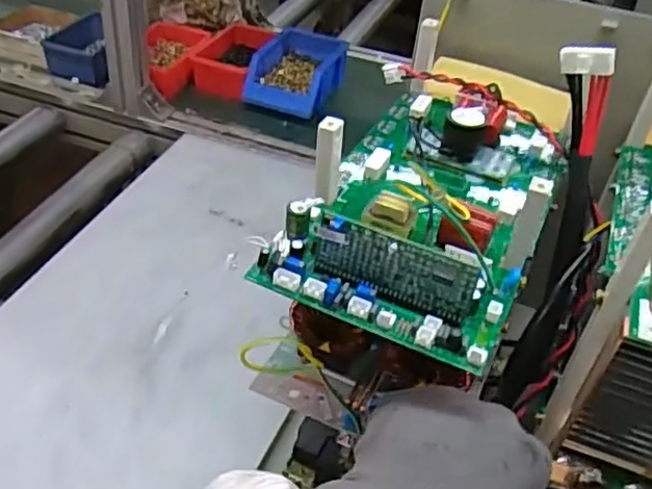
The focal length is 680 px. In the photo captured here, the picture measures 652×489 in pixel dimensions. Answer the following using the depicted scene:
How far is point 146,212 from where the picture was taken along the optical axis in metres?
0.76

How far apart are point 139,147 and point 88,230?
7.93 inches

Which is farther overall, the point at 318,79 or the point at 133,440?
the point at 318,79

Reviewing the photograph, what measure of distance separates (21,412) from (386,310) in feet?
1.20

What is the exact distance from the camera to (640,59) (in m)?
0.50

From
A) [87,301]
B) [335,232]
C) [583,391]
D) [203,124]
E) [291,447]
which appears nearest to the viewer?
[335,232]

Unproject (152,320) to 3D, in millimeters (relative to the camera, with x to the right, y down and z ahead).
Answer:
(-166, 73, 639)

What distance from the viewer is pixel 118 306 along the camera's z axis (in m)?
0.64

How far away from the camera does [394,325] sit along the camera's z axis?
0.33 m

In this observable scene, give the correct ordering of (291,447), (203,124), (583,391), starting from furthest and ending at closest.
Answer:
(203,124) > (291,447) > (583,391)

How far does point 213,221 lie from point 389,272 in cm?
46.4

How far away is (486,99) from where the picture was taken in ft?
1.50

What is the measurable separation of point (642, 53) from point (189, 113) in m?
0.59

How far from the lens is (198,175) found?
823mm

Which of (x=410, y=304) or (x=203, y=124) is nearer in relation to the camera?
(x=410, y=304)

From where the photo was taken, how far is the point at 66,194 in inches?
31.99

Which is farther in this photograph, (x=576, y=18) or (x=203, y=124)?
(x=203, y=124)

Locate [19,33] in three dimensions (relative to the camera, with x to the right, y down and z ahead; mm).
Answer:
(-460, -316, 996)

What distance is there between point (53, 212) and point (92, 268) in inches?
6.54

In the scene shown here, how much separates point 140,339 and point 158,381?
0.159 ft

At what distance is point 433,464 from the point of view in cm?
30.6

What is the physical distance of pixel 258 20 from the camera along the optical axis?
115.6 cm

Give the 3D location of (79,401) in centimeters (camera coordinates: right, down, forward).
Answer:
(-20.6, 13.1, 55.6)
